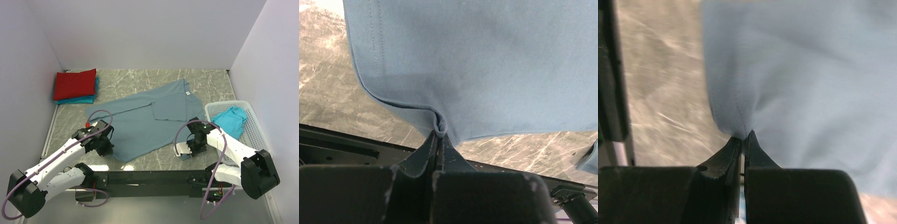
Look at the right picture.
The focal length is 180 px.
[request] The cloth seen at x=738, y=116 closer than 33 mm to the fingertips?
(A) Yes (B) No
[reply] A
